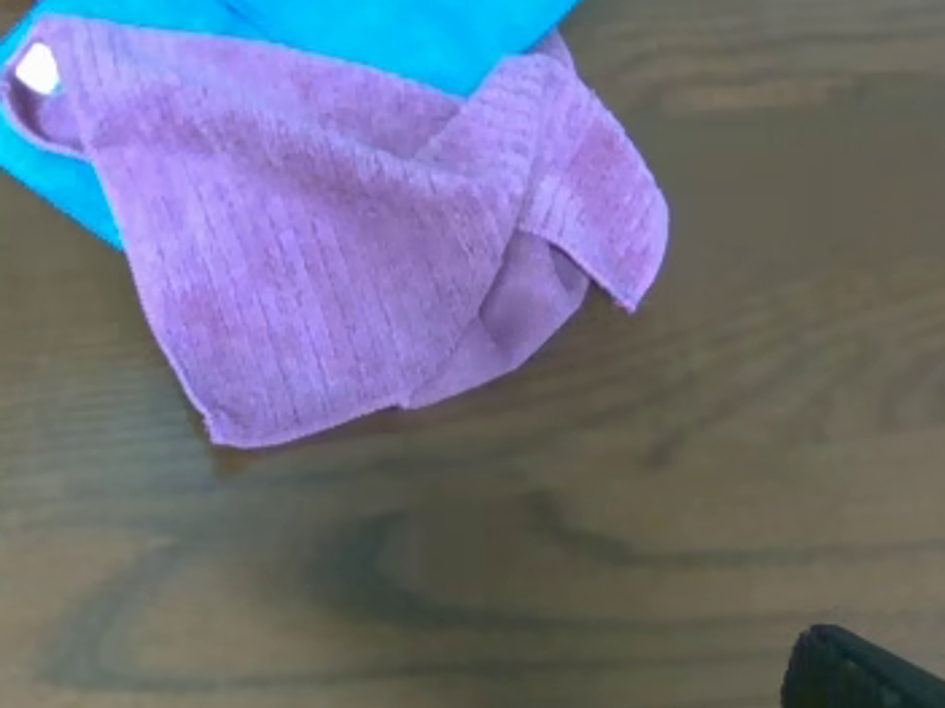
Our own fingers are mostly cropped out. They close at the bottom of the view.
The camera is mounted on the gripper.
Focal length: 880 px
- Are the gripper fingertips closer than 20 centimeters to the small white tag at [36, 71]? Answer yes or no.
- No.
